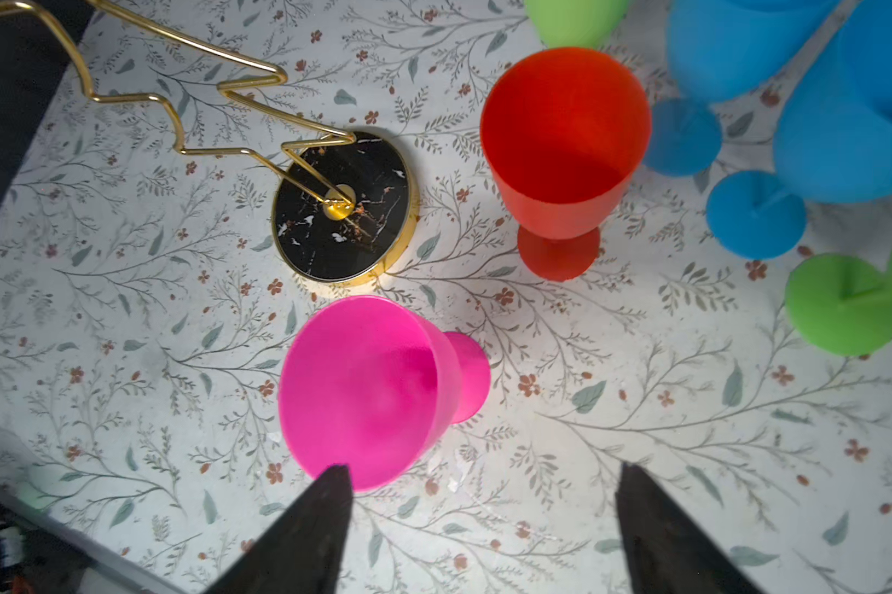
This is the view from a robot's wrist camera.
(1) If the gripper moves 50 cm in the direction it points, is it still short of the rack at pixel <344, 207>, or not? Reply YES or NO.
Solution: NO
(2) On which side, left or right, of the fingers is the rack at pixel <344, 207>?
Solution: left
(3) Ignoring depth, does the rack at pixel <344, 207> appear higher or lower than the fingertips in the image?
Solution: higher
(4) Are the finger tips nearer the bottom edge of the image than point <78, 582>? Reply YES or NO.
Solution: NO
